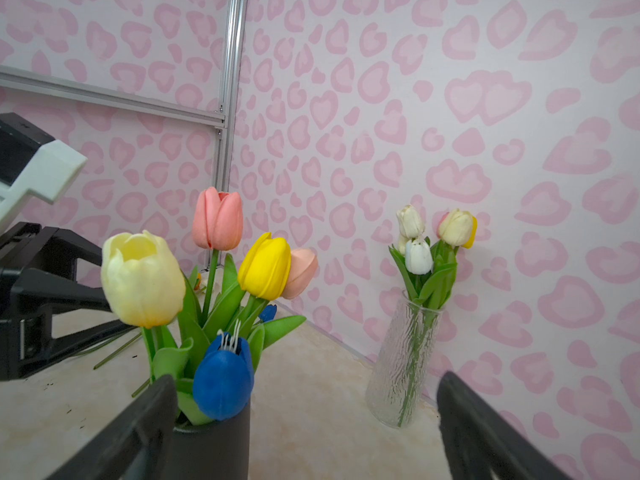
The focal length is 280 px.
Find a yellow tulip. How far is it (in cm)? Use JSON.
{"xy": [142, 277], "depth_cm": 12.8}
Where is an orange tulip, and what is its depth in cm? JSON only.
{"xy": [219, 209], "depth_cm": 20.7}
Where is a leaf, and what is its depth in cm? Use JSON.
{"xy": [170, 359], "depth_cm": 15.1}
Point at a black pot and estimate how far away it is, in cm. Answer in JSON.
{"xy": [207, 449], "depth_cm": 18.1}
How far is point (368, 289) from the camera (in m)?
0.607
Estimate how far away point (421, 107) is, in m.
0.514
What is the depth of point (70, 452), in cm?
34.1
